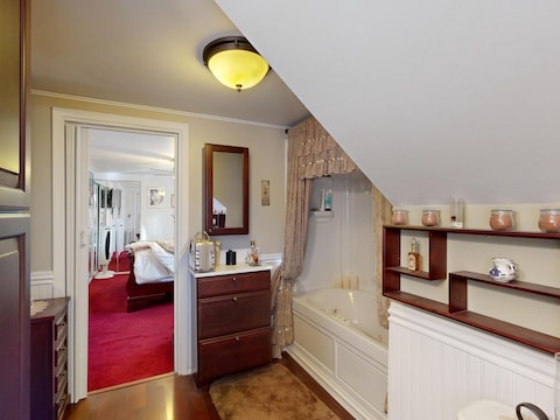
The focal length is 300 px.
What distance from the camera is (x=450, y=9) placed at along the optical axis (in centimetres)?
78

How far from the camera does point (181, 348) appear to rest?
2.57 m

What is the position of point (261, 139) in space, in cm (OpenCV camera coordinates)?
(-19, -71, 296)

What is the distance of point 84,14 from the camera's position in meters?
1.33

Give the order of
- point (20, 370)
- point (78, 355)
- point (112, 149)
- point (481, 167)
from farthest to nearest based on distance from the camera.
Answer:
point (112, 149)
point (78, 355)
point (481, 167)
point (20, 370)

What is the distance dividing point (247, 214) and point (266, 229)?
28cm

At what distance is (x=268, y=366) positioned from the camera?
8.82 feet

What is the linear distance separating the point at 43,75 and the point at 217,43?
4.13ft

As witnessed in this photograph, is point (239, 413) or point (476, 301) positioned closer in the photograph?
point (476, 301)

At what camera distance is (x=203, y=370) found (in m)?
2.26

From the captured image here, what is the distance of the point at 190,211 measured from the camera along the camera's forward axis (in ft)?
8.66

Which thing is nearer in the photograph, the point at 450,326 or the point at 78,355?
the point at 450,326

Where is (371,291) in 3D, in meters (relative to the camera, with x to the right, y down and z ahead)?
(0.93, 0.83, 3.08)

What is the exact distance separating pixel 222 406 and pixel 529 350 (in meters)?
1.92

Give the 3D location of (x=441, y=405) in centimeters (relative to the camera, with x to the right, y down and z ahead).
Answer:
(72, 88, 136)

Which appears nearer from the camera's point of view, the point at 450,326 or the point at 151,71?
the point at 450,326

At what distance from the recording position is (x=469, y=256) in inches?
52.7

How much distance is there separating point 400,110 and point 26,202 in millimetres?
1299

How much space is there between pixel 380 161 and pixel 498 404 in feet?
3.43

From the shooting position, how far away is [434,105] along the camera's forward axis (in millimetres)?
1028

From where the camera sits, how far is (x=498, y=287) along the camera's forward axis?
125 centimetres

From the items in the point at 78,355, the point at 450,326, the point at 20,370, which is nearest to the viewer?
the point at 20,370

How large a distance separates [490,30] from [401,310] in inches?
50.2
